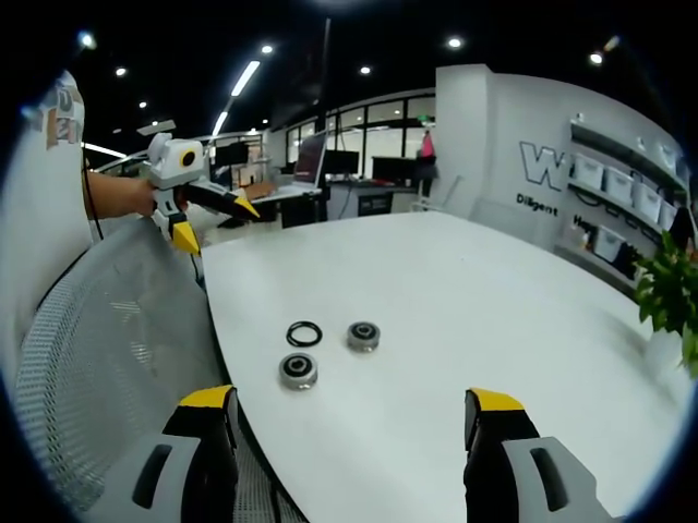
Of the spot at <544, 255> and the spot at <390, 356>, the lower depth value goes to the spot at <390, 356>.
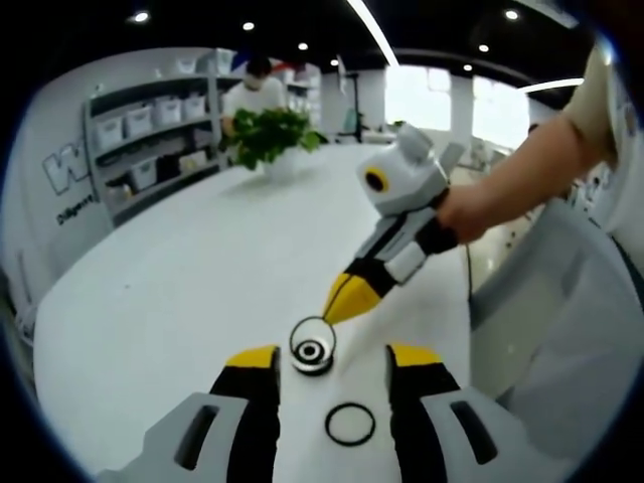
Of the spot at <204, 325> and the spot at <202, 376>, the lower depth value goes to the spot at <202, 376>.
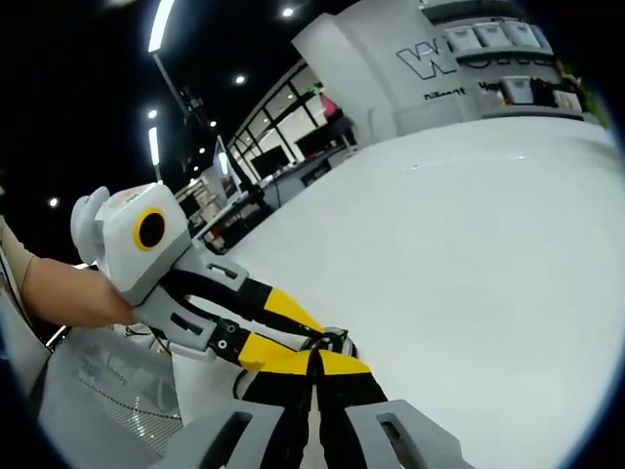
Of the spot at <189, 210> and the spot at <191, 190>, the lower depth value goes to the spot at <189, 210>.
